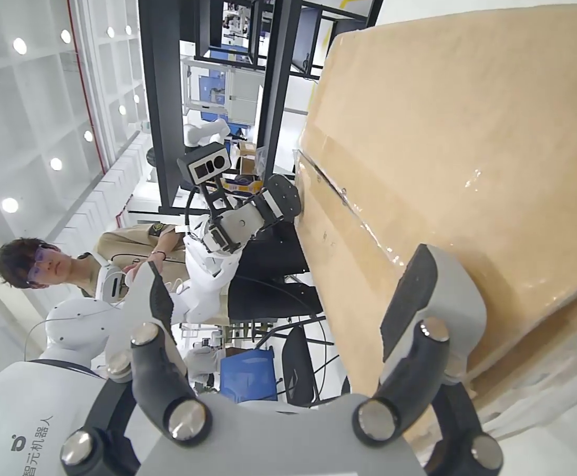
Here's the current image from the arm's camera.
Is point (248,281) less than 1600 millimetres from the camera?
Yes

Is point (271,388) less than 2200 millimetres from the camera?
Yes

Is point (364,193) less than 300 millimetres from the camera?
Yes

Is point (351,220) less than 100 millimetres from the camera?
No

Is point (442,361) less than 89 millimetres from the camera?
Yes

Is point (122,244) less than 2000 millimetres from the camera?
Yes

